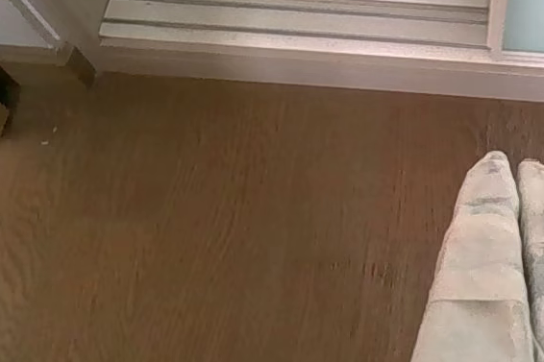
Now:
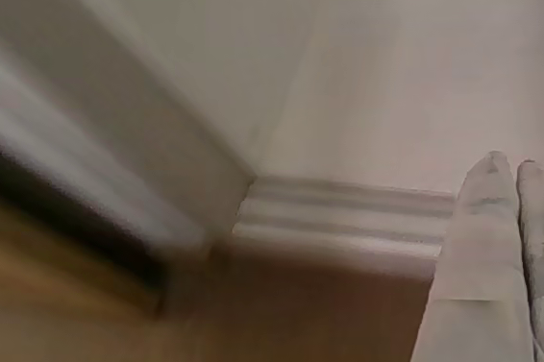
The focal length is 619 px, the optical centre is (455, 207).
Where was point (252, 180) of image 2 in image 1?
out of view
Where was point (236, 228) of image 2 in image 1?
[102, 29]
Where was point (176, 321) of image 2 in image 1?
[33, 139]
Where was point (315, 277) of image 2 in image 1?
[196, 88]
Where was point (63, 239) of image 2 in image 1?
out of view
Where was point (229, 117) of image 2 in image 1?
out of view
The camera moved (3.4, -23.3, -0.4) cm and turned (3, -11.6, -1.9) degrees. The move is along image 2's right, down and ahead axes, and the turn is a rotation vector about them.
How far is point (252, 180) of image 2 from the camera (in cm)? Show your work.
In image 1: out of view, so can't triangulate
Estimated depth: about 92.5 cm
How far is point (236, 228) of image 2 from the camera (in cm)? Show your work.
In image 1: (102, 29)
Lens distortion: small
Without the rotation = (102, 29) rotated by (-3, 11.6, 1.9) degrees = (261, 69)
Shift in y = 69 - 228 = -159 px
Pixels from centre = 69 - 207 = -138 px
Depth = (focal length * move down - pixels from centre * move ahead) / shift = (619 * (-23.3) - (-138) * (-0.4)) / (-159) = (-14422.7 - 55.2) / (-159) = -14477.9 / (-159) = 91.1 cm
